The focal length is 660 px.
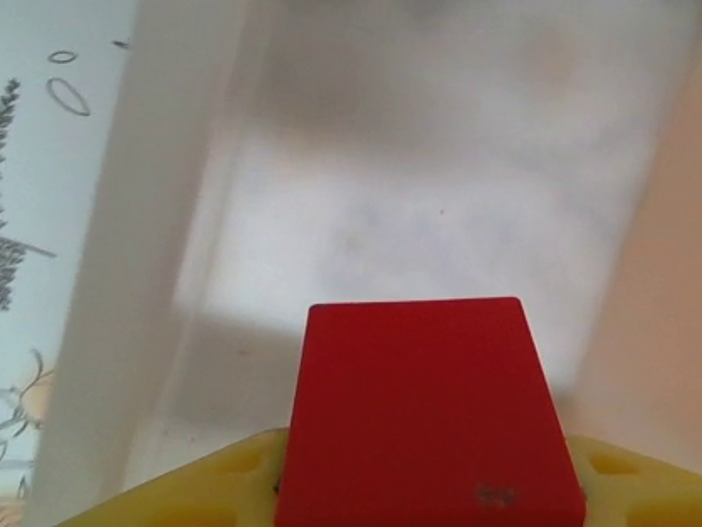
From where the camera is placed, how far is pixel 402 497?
67mm

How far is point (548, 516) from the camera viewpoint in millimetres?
64

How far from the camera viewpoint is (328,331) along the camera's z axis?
0.093m

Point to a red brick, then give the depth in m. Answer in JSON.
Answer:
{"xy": [419, 430], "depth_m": 0.076}

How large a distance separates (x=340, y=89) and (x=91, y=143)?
0.055 metres

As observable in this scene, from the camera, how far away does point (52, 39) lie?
0.138m

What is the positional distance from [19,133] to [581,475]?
12.9 centimetres

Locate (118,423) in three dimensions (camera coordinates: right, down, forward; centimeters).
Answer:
(-5.4, 3.7, 16.1)

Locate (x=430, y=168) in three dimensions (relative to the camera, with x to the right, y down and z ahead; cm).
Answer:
(1.9, -2.2, 15.3)

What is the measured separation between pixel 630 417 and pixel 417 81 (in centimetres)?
10.9

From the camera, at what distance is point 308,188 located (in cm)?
15.1

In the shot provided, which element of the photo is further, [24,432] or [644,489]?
[24,432]

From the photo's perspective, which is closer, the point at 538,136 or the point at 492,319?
the point at 492,319

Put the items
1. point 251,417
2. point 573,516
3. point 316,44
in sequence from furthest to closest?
point 251,417, point 316,44, point 573,516

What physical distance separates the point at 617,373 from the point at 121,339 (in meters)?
0.126

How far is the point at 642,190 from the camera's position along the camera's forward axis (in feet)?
0.524

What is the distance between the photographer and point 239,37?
14.1cm

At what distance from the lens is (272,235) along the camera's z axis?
0.502 ft

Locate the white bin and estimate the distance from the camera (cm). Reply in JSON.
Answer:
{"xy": [217, 145], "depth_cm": 14.7}
